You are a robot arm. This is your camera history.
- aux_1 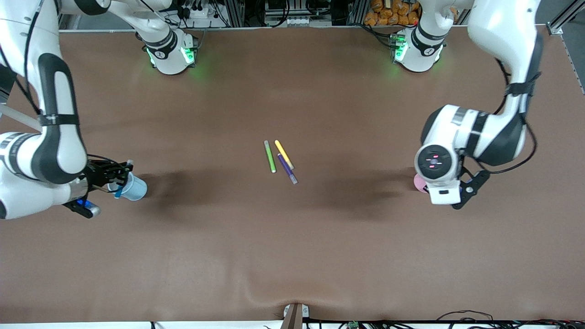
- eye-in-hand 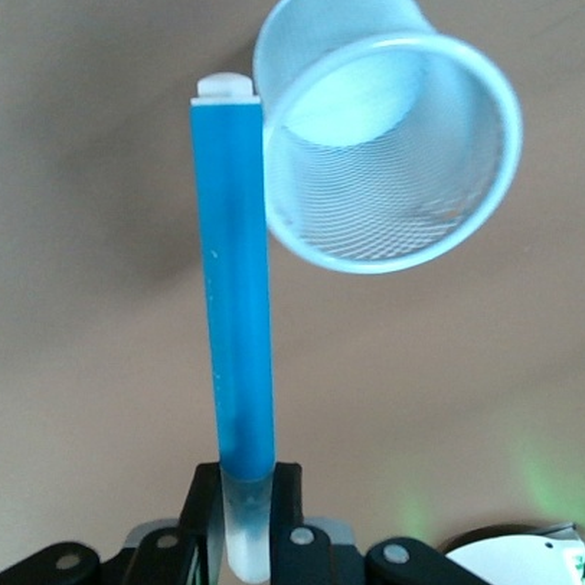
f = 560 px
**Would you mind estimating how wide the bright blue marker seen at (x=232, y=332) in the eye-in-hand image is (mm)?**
15 mm

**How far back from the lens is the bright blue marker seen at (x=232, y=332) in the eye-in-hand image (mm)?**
132 mm

